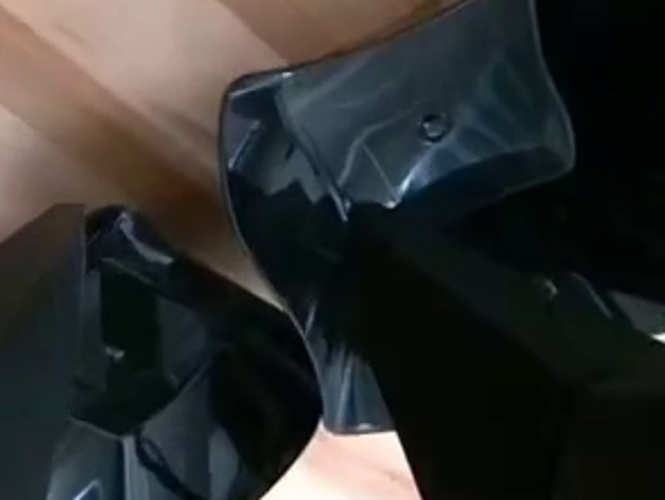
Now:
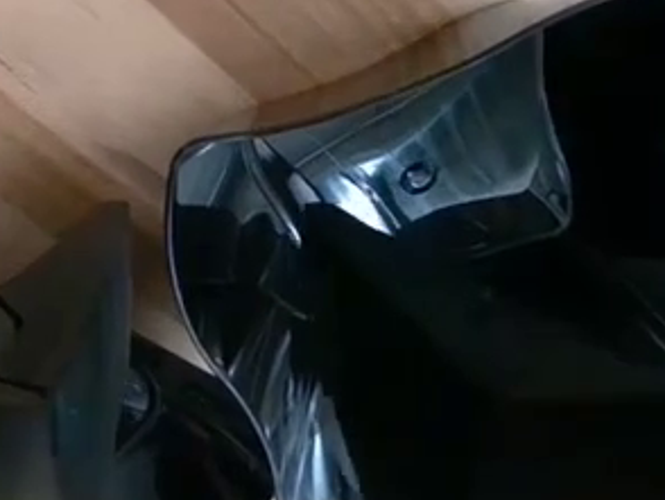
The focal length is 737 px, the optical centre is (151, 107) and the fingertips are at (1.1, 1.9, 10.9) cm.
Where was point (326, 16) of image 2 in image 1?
out of view
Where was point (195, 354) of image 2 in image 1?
[261, 287]
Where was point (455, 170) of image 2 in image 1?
[466, 117]
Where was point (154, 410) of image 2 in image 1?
[211, 347]
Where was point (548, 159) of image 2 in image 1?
[548, 103]
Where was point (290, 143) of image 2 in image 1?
[317, 93]
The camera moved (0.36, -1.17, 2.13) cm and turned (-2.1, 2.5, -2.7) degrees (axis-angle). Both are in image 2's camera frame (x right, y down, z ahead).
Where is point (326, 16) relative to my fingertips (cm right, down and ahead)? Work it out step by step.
Same point in image 1: out of view, so can't triangulate
Depth: about 11.6 cm
Right of the camera = (x - centre x) * depth / focal length = (326 - 151) * 11.6 / 737 = 2.8 cm
Down from the camera = (y - centre y) * depth / focal length = (16 - 107) * 11.6 / 737 = -1.4 cm
Offset = (right, down, depth) - fingertips = (2.8, -1.4, 11.6) - (1.1, 1.9, 10.9) = (1.7, -3.3, 0.7) cm
Is that point where the fingertips would close? no
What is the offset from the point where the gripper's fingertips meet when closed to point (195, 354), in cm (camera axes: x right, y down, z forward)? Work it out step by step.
Same point in image 1: (261, 287)
Lens distortion: small
Without the rotation = (261, 287) rotated by (2.1, -2.5, 2.7) degrees = (220, 262)
Shift in y = 262 - 354 = -92 px
Pixels from centre = 262 - 107 = 155 px
Depth = (focal length * move down - pixels from centre * move ahead) / shift = (737 * (-1.17) - 155 * 2.13) / (-92) = (-862.29 - 330.15) / (-92) = -1192.44 / (-92) = 13.0 cm
Right of the camera = (x - centre x) * depth / focal length = (195 - 151) * 13.0 / 737 = 0.8 cm
Down from the camera = (y - centre y) * depth / focal length = (354 - 107) * 13.0 / 737 = 4.4 cm
Offset = (right, down, depth) - fingertips = (0.8, 4.4, 13.0) - (1.1, 1.9, 10.9) = (-0.3, 2.5, 2.1) cm
Is that point where the fingertips would close? no
